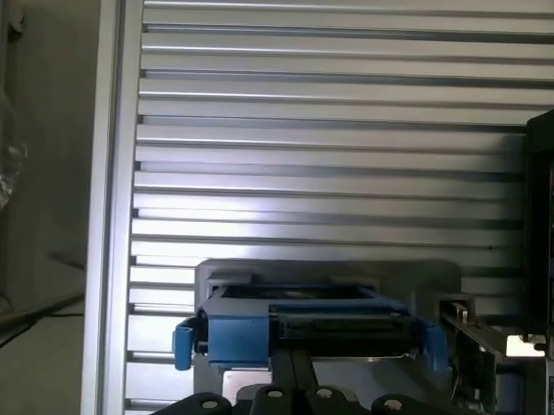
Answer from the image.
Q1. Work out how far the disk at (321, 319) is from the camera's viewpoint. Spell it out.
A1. eighteen centimetres

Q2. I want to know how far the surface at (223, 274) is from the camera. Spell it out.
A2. thirty centimetres

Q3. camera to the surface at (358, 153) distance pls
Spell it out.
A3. thirty-three centimetres

